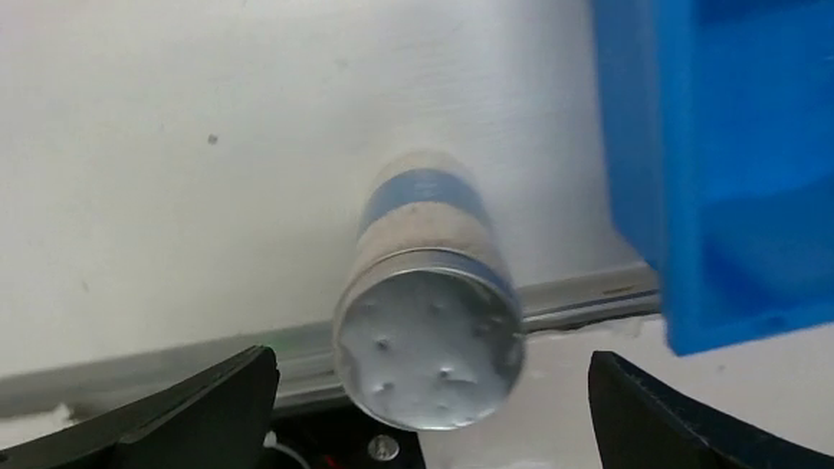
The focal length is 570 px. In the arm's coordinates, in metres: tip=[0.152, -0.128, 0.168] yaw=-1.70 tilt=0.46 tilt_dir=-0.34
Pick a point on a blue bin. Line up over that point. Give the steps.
Blue bin: pixel (762, 120)
Where the gripper would land: (426, 340)
Gap right in the picture: about 0.178 m
Gap up in the picture: about 0.040 m
Picture right, in the arm's axes = (cos(yaw), sin(yaw)) = (cos(-1.70), sin(-1.70)) = (-0.129, -0.992)
Picture up, in the arm's axes = (-sin(yaw), cos(yaw)) = (0.992, -0.129)
Move = gap right * picture right + gap up * picture up = 0.178 * (-0.129, -0.992) + 0.040 * (0.992, -0.129) = (0.017, -0.182) m
Target = tip + move = (0.152, -0.128) + (0.017, -0.182) = (0.169, -0.310) m
Distance to move = sqrt(0.017^2 + (-0.182)^2) = 0.183 m
Lined up already (within 0.02 m)? 0.183 >= 0.02, so no
